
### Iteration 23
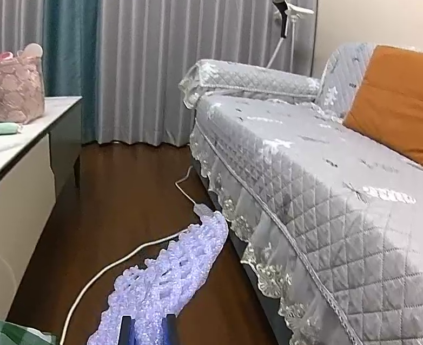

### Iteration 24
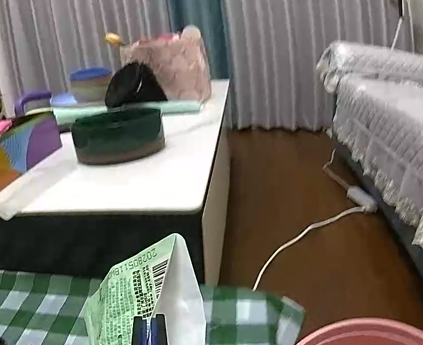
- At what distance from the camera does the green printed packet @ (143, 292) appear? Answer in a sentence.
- The estimated depth of the green printed packet @ (143, 292) from the camera is 12.4 cm.
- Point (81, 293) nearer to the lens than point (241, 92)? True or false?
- true
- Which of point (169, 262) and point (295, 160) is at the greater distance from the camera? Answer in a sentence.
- Between point (169, 262) and point (295, 160), the object deeper in the scene is point (295, 160).
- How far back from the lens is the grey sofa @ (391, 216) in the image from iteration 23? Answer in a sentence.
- The camera's distance to the grey sofa @ (391, 216) in the image from iteration 23 comes out to 44.1 cm.
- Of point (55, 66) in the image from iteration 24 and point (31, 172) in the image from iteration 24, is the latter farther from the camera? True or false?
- false
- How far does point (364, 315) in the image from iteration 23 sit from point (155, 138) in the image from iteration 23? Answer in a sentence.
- The vector from point (155, 138) in the image from iteration 23 to point (364, 315) in the image from iteration 23 has a length of 192.9 cm.
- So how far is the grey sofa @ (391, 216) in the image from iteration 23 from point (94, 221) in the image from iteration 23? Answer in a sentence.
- Point (94, 221) in the image from iteration 23 lies at a distance from the grey sofa @ (391, 216) in the image from iteration 23 of about 98.6 cm.
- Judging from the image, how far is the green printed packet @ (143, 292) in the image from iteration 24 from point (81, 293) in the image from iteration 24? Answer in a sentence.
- Point (81, 293) in the image from iteration 24 lies at a distance from the green printed packet @ (143, 292) in the image from iteration 24 of about 27.4 cm.
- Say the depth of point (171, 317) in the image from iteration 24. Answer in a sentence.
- The range from the camera to point (171, 317) in the image from iteration 24 is 11.6 cm.
